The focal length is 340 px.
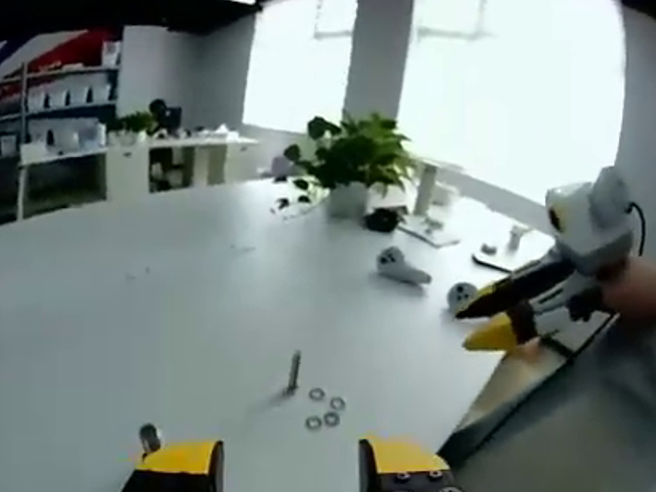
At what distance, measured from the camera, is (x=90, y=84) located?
3911mm

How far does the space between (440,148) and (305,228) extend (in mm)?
2123

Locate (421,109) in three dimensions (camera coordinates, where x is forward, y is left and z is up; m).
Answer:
(2.688, -0.812, 1.177)

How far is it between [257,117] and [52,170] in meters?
3.05

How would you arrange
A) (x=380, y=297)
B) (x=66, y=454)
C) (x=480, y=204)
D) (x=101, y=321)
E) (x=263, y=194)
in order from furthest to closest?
(x=480, y=204)
(x=263, y=194)
(x=380, y=297)
(x=101, y=321)
(x=66, y=454)

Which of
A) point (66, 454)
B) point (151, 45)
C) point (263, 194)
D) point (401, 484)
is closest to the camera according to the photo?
point (401, 484)

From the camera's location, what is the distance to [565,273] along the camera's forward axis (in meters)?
0.25

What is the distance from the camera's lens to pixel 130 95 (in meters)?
4.42

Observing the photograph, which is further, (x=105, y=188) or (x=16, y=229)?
(x=105, y=188)

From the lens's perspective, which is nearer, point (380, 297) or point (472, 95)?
point (380, 297)

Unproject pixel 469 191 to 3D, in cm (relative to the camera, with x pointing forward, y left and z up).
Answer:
(253.6, -112.7, 45.6)

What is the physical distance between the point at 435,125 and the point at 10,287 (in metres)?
2.88

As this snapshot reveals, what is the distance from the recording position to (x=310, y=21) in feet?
11.03

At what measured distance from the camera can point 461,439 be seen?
33.8 cm

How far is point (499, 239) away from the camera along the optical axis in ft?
4.24

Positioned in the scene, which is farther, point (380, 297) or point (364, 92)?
point (364, 92)

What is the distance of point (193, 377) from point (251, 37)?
4875mm

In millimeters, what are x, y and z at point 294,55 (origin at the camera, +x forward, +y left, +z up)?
(3614, 329, 2303)

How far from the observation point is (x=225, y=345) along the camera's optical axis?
440mm

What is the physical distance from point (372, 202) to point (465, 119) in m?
1.71

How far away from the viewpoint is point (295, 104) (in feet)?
12.26

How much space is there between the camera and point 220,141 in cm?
328.5

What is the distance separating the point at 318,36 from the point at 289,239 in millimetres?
3446
